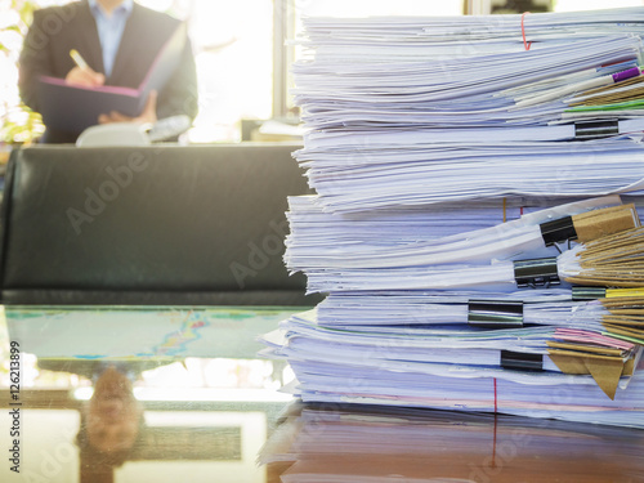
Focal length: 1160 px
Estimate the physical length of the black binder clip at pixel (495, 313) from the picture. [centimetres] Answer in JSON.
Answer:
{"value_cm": 4}
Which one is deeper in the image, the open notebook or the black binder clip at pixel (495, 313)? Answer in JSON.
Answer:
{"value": "open notebook"}
